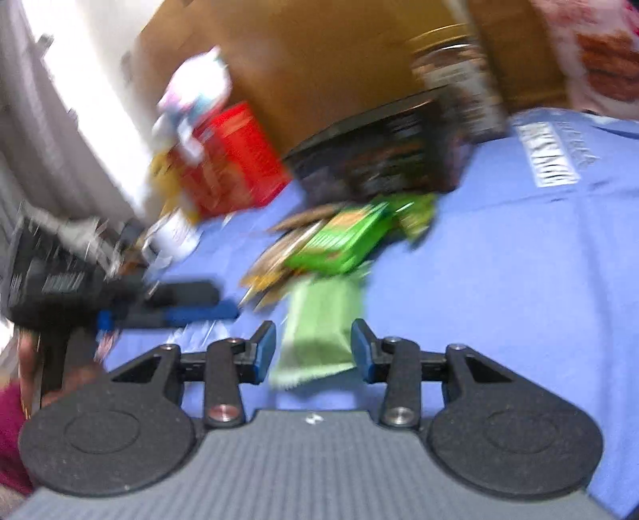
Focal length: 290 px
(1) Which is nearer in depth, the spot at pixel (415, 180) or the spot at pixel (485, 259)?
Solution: the spot at pixel (485, 259)
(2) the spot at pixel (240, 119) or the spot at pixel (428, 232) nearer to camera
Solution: the spot at pixel (428, 232)
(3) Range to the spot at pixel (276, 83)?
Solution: 19.1 inches
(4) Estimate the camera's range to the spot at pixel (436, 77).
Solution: 11.1 inches
